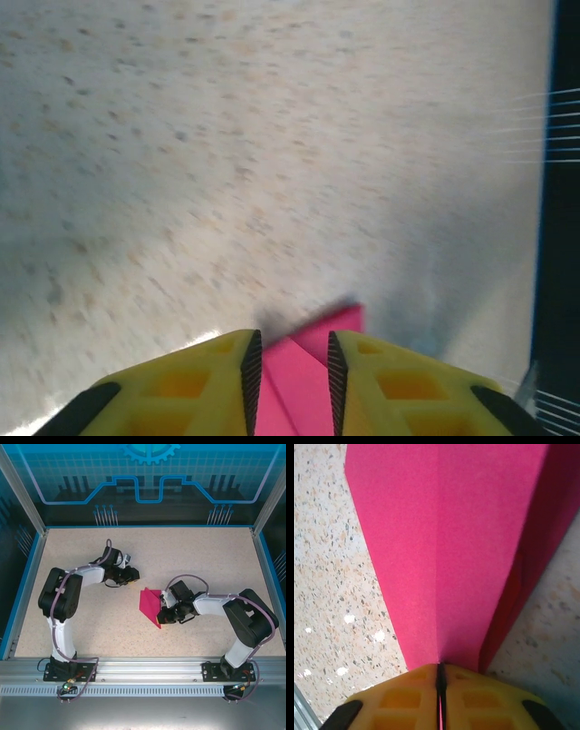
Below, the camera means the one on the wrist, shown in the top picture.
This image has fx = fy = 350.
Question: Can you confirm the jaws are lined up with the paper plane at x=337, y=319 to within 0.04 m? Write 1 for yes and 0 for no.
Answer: 0

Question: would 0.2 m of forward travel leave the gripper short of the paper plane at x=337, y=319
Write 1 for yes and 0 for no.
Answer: 0

